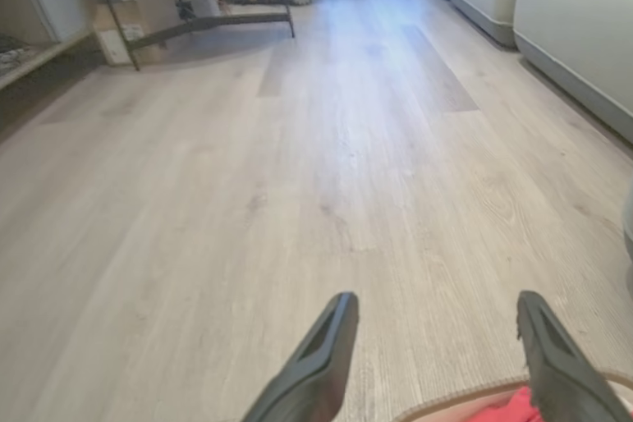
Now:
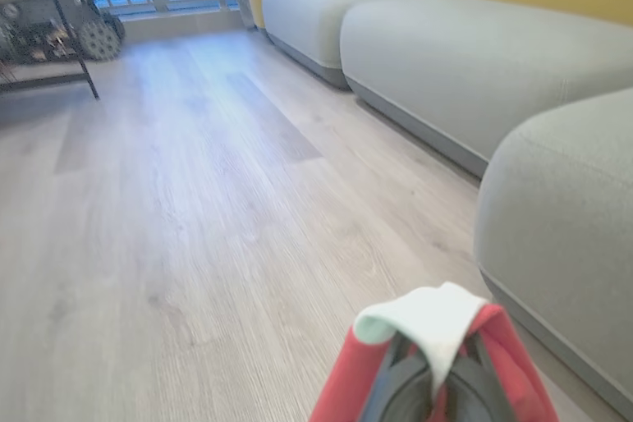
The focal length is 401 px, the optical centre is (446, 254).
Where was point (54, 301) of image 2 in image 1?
[252, 195]
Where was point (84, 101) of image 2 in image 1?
[284, 38]
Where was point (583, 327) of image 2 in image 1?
out of view
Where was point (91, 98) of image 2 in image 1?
[289, 37]
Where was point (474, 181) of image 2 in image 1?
[630, 151]
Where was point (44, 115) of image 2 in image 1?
[253, 48]
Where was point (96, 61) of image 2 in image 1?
[294, 5]
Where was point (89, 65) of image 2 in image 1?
[290, 7]
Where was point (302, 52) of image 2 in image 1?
[473, 9]
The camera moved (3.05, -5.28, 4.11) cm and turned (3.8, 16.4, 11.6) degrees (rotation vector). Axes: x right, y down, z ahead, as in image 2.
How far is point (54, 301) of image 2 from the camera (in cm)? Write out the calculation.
Match in image 1: (252, 195)
Lens distortion: too large to triangulate
Estimated depth: about 74.3 cm
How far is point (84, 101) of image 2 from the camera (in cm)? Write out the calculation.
Match in image 1: (284, 38)
Lens distortion: too large to triangulate
Estimated depth: about 166.8 cm
